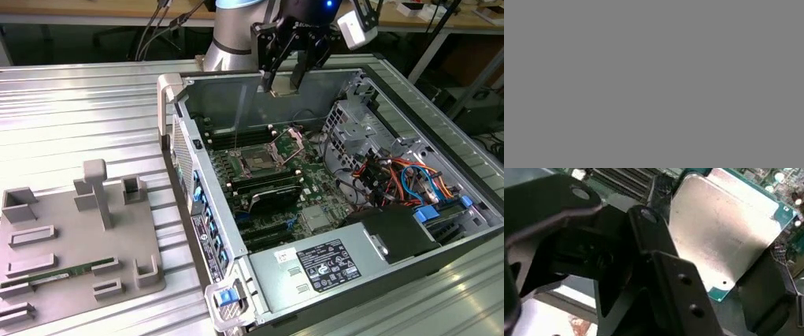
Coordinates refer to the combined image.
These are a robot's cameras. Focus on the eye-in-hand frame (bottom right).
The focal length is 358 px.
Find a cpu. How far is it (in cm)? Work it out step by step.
Pixel: (730, 225)
Endpoints: (672, 198), (758, 257)
Apparent size = √((758 − 672)² + (257 − 198)²) = 104 px
Actual size ≈ 4.5 cm
Distance = focal length × actual size / apparent size = 358 × 4.5 / 104 = 15.5 cm
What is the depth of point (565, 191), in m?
0.104
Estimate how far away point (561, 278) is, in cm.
11.0
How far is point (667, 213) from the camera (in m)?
0.131
